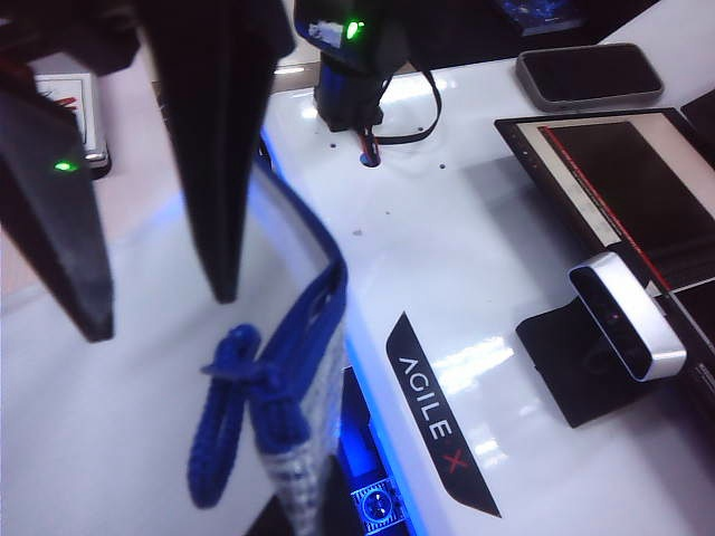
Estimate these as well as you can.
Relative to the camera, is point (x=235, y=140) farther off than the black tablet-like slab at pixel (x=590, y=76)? no
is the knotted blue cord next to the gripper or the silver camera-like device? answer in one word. gripper
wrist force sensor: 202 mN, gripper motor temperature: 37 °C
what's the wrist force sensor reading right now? the wrist force sensor reads 202 mN.
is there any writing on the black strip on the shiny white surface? yes, the black strip has writing on it.
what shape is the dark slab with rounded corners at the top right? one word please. rectangular
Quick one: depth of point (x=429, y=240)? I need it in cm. 43.4
